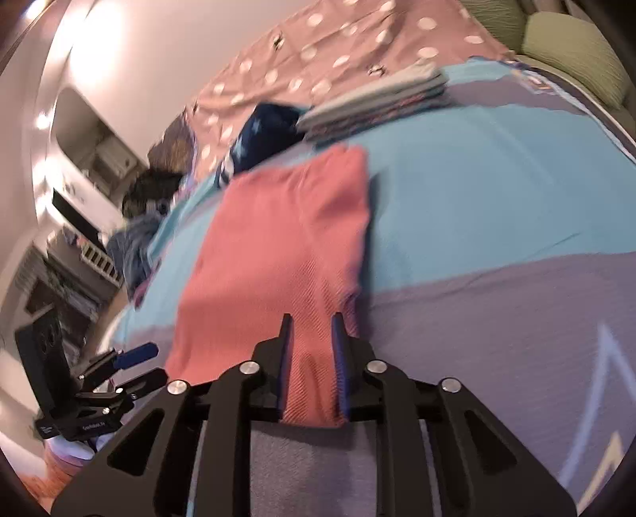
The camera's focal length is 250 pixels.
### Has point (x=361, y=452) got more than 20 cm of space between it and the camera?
No.

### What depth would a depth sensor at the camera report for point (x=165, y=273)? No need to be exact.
40 cm.

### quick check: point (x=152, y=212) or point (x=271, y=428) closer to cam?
Point (x=271, y=428).

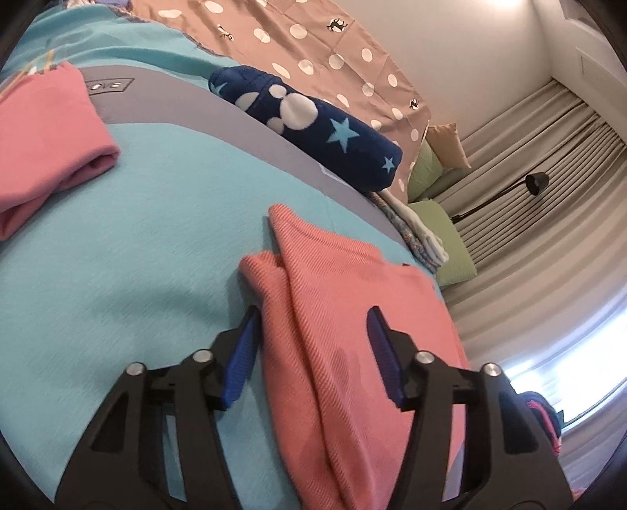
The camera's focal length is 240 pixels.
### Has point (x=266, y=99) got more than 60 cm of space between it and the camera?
No.

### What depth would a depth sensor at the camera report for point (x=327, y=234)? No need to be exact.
19 cm.

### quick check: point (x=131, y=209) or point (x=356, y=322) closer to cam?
Point (x=131, y=209).

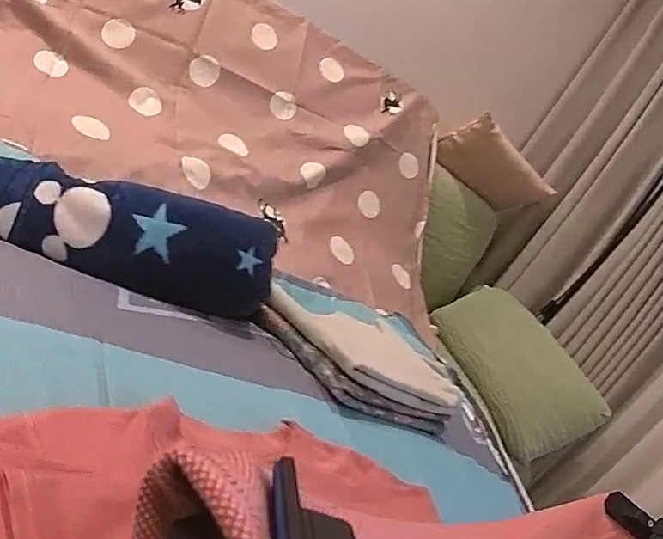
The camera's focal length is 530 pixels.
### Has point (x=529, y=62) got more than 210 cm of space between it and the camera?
No.

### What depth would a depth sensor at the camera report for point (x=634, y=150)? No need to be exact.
147 cm.

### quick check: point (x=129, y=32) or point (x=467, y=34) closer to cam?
Point (x=129, y=32).

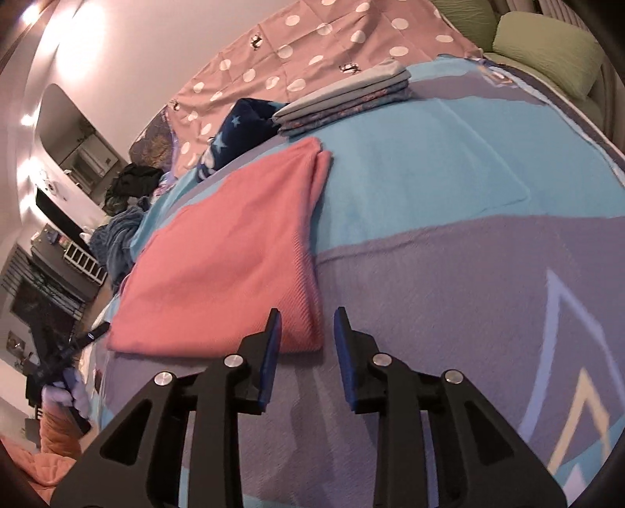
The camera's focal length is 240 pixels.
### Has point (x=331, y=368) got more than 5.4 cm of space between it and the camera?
Yes.

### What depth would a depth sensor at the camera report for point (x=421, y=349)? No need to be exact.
11 cm.

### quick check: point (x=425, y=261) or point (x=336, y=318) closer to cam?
Point (x=336, y=318).

